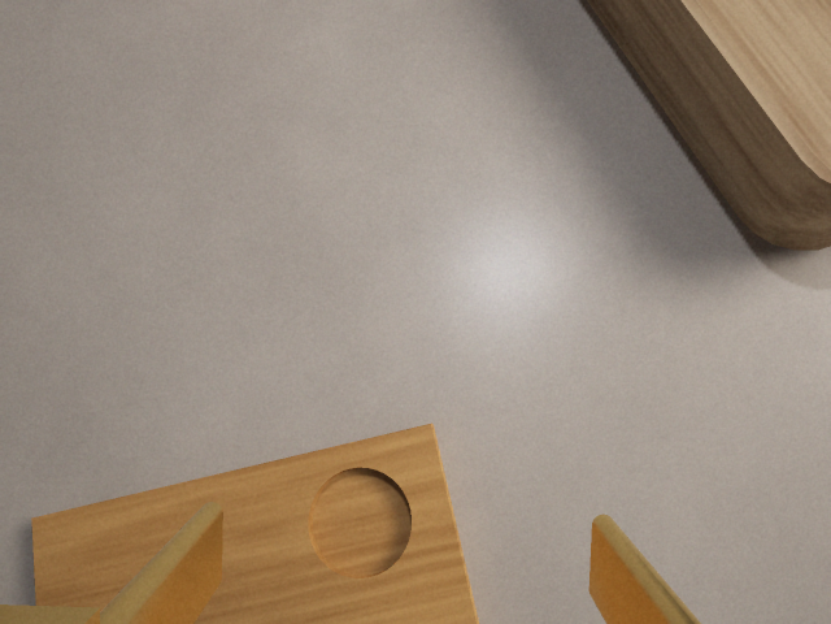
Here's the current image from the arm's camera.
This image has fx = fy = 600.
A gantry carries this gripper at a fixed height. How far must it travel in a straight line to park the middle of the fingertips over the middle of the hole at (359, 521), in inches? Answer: 1
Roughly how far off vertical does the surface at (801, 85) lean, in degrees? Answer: 90
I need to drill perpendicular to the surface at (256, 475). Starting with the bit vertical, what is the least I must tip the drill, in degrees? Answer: 0
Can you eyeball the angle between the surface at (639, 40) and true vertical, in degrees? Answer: 0
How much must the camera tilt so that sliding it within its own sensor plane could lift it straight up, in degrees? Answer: 75
